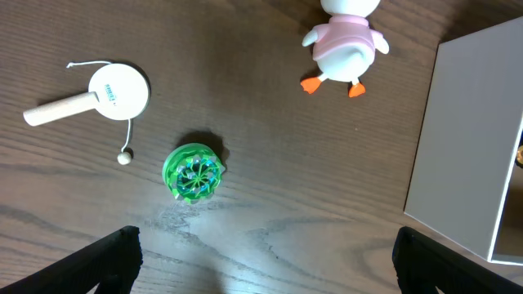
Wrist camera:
A grasp on the green toy located at [193, 167] requires a jaw opening of about 0.048 metres.
